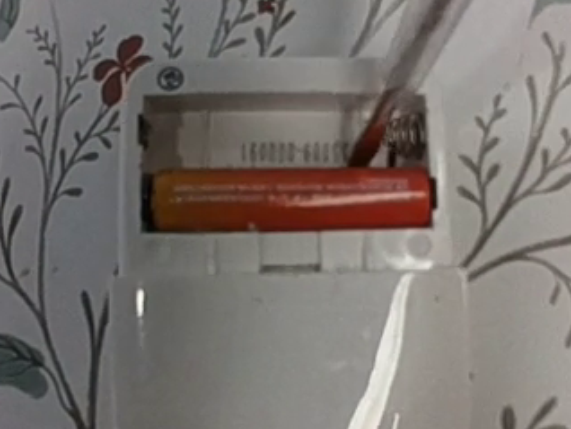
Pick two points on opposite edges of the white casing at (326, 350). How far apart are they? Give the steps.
Physical size ≈ 5.3 cm
Opposite edges: (114, 350), (467, 350)
Apparent size = 467 - 114 = 353 px
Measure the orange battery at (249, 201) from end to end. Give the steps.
Physical size ≈ 4.4 cm
Opposite edges: (146, 201), (431, 201)
Apparent size = 431 - 146 = 285 px
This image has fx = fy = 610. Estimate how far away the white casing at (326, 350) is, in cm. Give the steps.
Distance from the camera = focal length * physical size / apparent size = 610 * 5.3 / 353 = 9.2 cm
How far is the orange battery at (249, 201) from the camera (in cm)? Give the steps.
Distance from the camera = focal length * physical size / apparent size = 610 * 4.4 / 285 = 9.4 cm
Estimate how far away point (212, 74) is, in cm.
9.4
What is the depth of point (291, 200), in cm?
9.1
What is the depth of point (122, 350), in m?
0.086
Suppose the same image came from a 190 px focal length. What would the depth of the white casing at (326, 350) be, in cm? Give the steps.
Distance from the camera = focal length * physical size / apparent size = 190 * 5.3 / 353 = 2.9 cm
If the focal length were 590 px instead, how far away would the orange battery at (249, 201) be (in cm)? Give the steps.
Distance from the camera = focal length * physical size / apparent size = 590 * 4.4 / 285 = 9.1 cm
